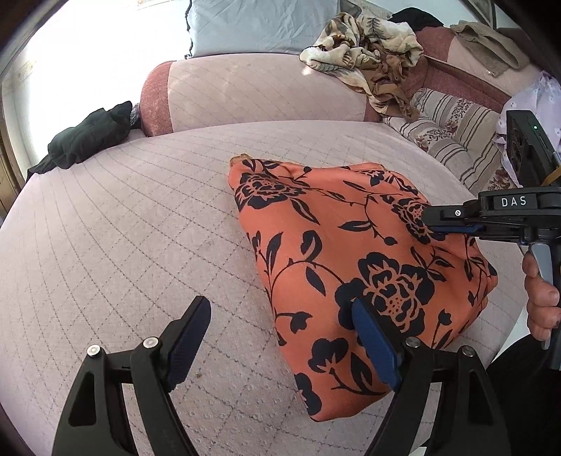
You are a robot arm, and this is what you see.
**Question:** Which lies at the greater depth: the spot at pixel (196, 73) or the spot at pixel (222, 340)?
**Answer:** The farther one is the spot at pixel (196, 73).

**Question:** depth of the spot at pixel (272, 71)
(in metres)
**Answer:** Maybe 0.471 meters.

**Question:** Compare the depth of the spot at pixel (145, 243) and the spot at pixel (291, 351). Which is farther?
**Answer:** The spot at pixel (145, 243) is more distant.

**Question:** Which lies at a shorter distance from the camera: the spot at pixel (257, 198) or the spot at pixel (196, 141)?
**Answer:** The spot at pixel (257, 198) is closest.

